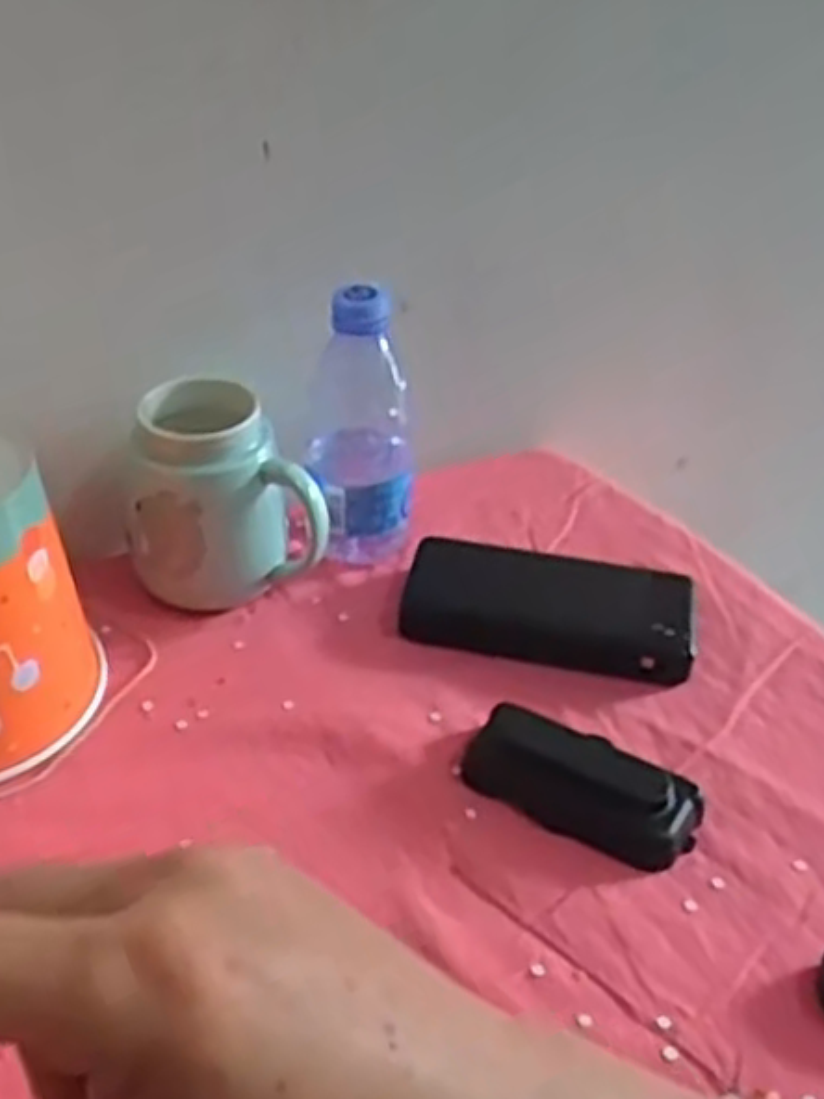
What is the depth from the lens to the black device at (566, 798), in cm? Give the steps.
Edge pixels: (469, 739), (695, 841)
Real size parallel to the image plane ~ 11.6 cm
Size in pixels = sqrt((695 - 469)**2 + (841 - 739)**2) = 248 px
Focal length ~ 1230 px
Distance = focal length * real size / size in pixels = 1230 * 11.6 / 248 = 57.5 cm
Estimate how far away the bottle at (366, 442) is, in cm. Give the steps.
Edge pixels: (346, 285), (370, 565)
Real size parallel to the image plane ~ 16.3 cm
Size in pixels = sqrt((370 - 346)**2 + (565 - 285)**2) = 281 px
Distance = focal length * real size / size in pixels = 1230 * 16.3 / 281 = 71.3 cm
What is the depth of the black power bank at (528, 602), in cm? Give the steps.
Edge pixels: (403, 583), (695, 633)
Real size parallel to the image plane ~ 16.1 cm
Size in pixels = sqrt((695 - 403)**2 + (633 - 583)**2) = 296 px
Distance = focal length * real size / size in pixels = 1230 * 16.1 / 296 = 66.9 cm
